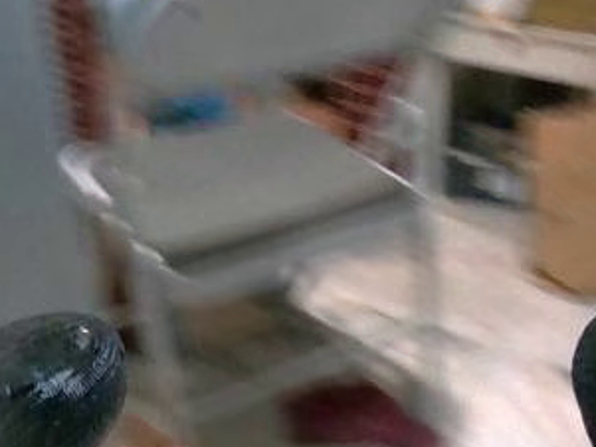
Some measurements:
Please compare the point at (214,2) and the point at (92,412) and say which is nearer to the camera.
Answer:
the point at (92,412)
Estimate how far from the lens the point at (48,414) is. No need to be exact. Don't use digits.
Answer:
seventy-eight millimetres
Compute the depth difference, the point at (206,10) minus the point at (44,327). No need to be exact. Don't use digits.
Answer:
seven hundred four millimetres
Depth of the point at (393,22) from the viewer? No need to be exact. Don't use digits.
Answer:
nine hundred forty-nine millimetres
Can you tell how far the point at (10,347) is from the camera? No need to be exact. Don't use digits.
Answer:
eighty millimetres
